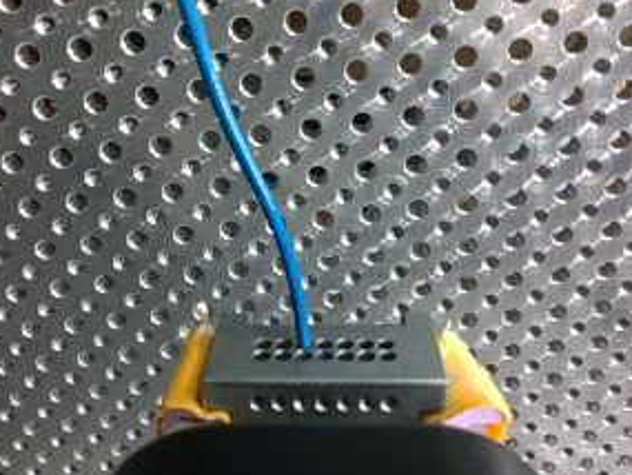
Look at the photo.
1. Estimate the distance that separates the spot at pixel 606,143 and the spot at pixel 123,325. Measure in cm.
~22.3 cm
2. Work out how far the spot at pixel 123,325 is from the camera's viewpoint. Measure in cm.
About 31.0 cm from the camera.
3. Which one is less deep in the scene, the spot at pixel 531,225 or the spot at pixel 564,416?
Looks like the spot at pixel 531,225.
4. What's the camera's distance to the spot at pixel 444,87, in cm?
It's roughly 25.8 cm from the lens.
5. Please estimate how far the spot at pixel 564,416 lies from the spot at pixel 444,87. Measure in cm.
approx 18.2 cm
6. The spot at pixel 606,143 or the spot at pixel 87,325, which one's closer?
The spot at pixel 606,143 sits closer.
